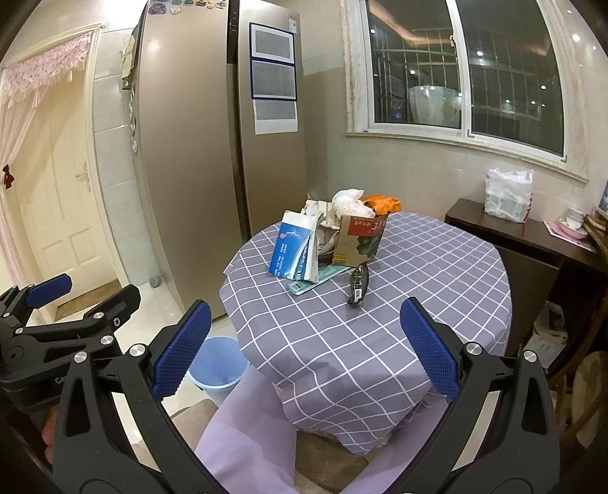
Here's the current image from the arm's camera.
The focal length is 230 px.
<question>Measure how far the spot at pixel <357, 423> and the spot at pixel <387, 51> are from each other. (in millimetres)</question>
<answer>Approx. 1867mm.</answer>
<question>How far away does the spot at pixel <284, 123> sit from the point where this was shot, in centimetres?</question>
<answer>Approx. 114.2cm.</answer>
